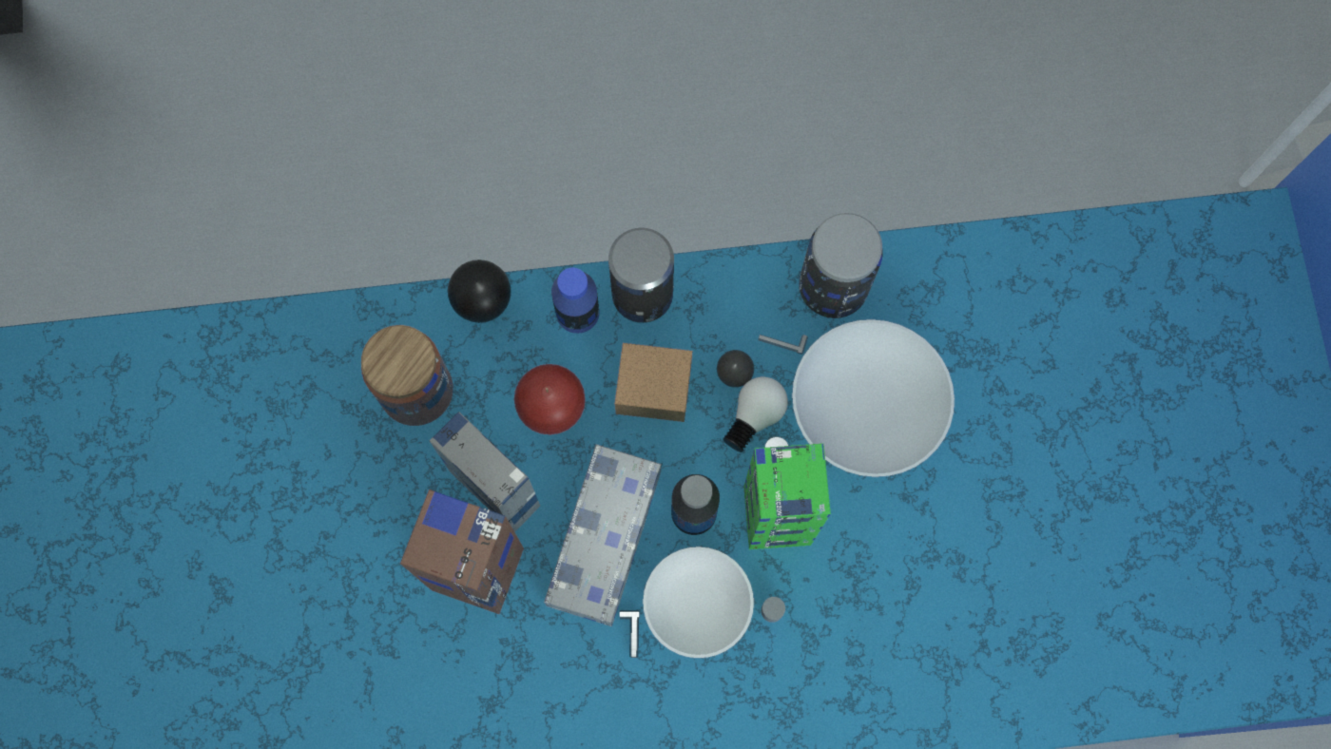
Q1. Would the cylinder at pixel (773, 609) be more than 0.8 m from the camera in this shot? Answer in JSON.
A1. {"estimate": true}

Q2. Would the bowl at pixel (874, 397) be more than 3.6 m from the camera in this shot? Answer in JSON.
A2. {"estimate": false}

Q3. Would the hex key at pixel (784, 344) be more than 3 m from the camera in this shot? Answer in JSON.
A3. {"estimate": false}

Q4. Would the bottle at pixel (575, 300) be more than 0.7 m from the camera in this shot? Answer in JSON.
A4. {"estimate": true}

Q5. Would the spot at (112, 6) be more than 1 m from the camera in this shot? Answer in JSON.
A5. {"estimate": true}

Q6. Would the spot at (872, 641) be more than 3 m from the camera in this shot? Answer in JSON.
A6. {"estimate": false}

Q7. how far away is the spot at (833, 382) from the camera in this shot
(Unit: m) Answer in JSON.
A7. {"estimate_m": 1.64}

